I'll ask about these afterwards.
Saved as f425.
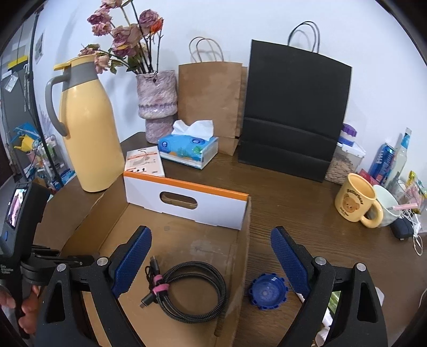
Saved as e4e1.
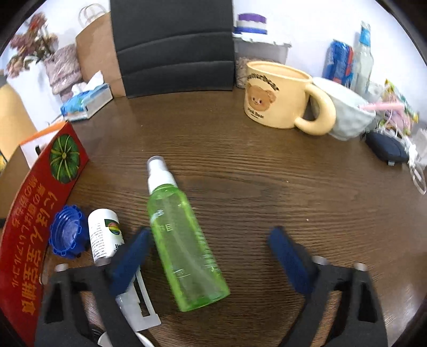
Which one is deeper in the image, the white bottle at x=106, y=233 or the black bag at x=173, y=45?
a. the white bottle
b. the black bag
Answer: b
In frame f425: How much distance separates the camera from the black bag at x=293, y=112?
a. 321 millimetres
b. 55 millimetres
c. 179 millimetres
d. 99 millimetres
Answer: a
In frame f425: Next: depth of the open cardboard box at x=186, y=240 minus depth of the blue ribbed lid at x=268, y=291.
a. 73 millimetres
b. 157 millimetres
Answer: a
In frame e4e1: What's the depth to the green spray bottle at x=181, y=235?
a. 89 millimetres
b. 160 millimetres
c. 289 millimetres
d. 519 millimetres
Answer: a
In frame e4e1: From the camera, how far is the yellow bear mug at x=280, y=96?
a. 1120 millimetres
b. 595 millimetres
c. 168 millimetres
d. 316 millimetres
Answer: c
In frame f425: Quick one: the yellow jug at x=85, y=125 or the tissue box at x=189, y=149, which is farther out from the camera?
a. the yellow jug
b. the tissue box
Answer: b
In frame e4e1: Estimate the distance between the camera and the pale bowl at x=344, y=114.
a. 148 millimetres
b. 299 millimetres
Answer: a
